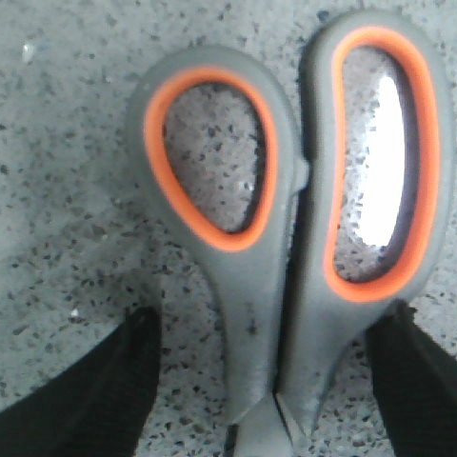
(1) how far up or down should you move the gripper, in its own frame, to line up on the scissors at (313, 313)? No need to be exact.
Solution: up 6mm
(2) Estimate the camera's range to the scissors at (313, 313). No need to be exact.
Solution: 118mm
(3) left or right for the scissors at (313, 313)
Solution: right
